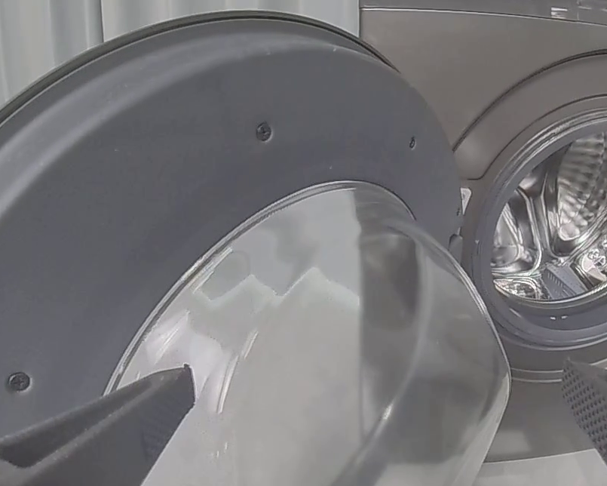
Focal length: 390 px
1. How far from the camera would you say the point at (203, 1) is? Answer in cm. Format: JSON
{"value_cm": 79.8}
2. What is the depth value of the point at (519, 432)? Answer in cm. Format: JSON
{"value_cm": 57.2}
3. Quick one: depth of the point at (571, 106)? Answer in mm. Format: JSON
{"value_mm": 336}
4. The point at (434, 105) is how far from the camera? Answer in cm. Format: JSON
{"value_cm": 35.6}
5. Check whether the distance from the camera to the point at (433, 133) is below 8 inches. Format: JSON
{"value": false}
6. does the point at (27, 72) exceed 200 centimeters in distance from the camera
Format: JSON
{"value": false}
